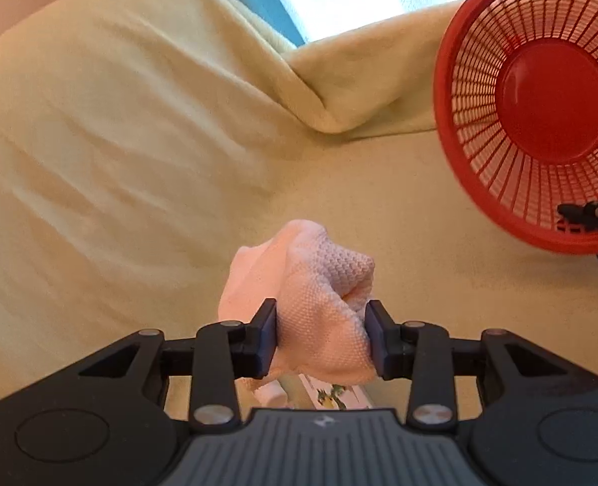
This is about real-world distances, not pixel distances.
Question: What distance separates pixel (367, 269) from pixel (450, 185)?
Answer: About 29.3 cm.

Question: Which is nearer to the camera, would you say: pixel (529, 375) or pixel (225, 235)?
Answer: Pixel (529, 375).

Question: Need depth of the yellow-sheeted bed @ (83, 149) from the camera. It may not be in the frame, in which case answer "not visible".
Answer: About 31.8 cm.

